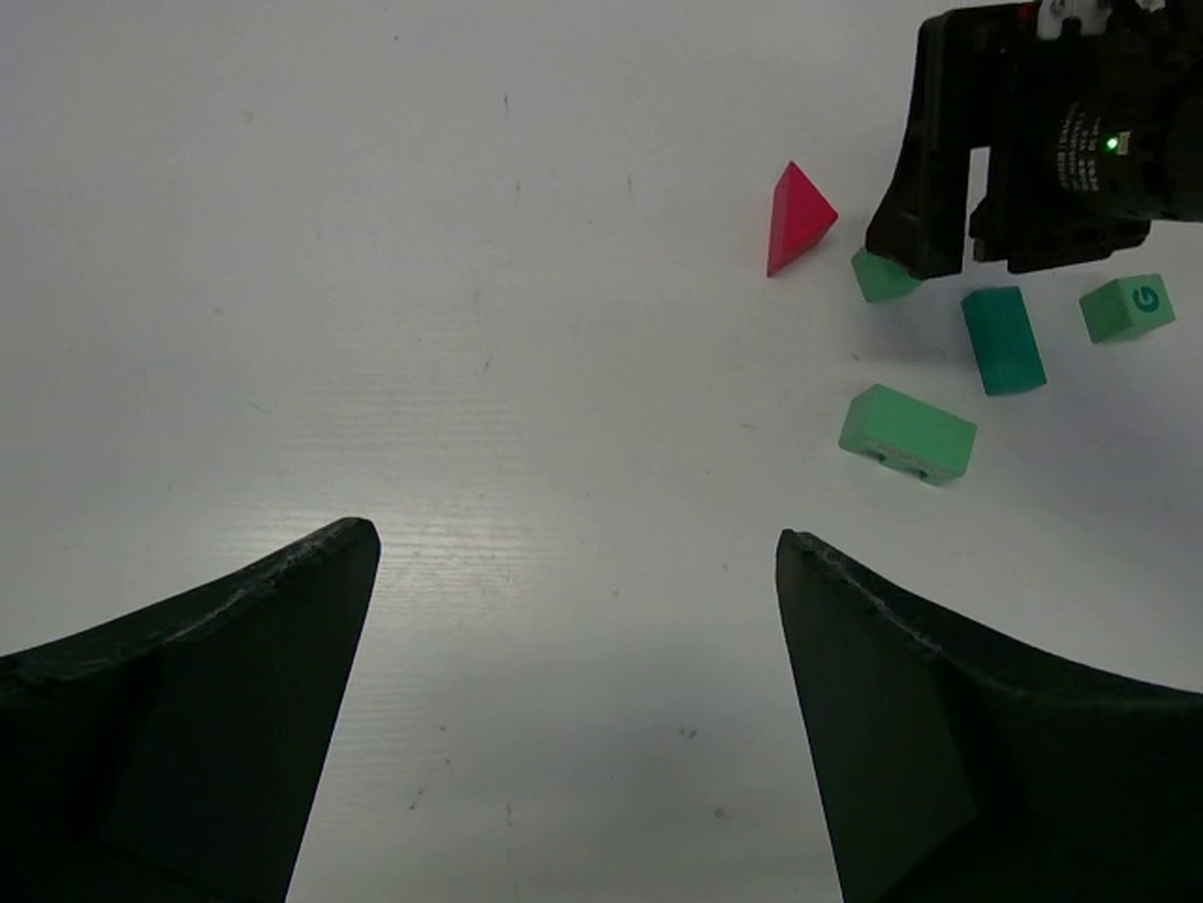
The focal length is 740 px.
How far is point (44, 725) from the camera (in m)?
0.063
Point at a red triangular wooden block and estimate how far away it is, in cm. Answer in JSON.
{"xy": [803, 215], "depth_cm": 39.7}
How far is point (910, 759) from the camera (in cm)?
8.5
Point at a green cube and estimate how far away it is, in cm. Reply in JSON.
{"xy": [921, 441], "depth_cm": 37.6}
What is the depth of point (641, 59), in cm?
43.8
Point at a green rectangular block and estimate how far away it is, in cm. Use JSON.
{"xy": [1008, 362], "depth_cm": 40.9}
